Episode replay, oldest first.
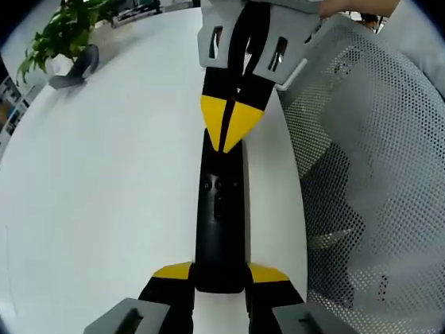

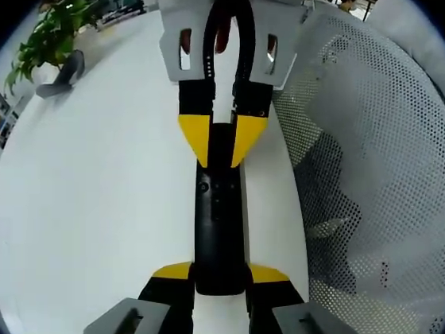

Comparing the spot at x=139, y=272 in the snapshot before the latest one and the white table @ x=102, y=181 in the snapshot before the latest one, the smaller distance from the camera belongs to the spot at x=139, y=272 in the snapshot before the latest one.
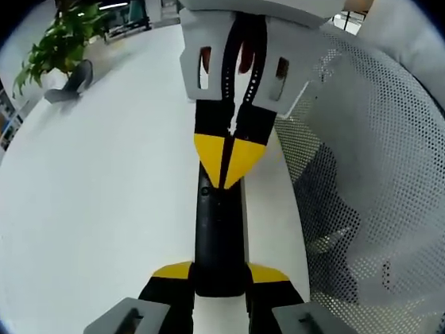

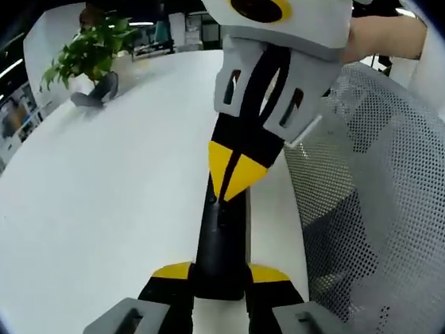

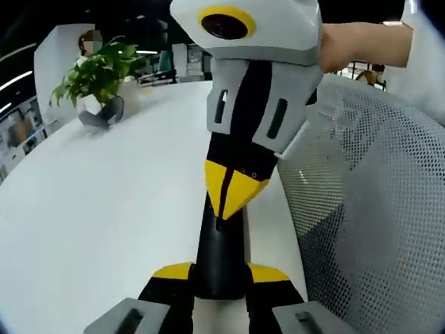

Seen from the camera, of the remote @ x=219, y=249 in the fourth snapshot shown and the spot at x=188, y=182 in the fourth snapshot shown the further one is the spot at x=188, y=182 in the fourth snapshot shown.
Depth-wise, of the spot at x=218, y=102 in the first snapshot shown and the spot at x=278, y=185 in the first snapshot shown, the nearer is the spot at x=218, y=102 in the first snapshot shown.
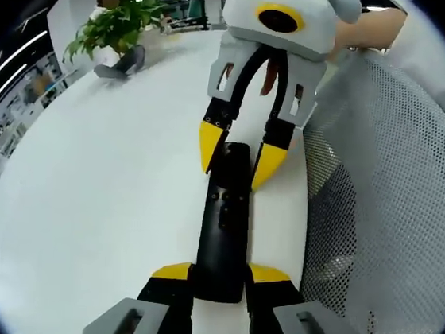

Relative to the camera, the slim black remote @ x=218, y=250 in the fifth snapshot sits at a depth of 11.4 cm.
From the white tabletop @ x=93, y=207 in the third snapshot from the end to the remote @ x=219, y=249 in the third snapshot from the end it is 16.0 cm.
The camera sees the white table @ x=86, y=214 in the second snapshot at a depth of 13.6 cm.
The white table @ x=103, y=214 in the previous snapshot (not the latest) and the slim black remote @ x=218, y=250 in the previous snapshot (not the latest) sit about 15.2 cm from each other.
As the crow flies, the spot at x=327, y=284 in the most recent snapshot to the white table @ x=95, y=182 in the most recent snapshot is 28.1 cm.
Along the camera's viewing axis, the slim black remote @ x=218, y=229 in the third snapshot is 12.2 cm out.
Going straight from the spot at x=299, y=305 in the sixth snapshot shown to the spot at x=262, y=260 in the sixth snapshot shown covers 7.6 cm.
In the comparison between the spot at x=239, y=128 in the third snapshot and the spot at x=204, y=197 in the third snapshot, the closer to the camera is the spot at x=239, y=128 in the third snapshot.
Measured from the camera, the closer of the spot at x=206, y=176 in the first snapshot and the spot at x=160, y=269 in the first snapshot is the spot at x=160, y=269 in the first snapshot.
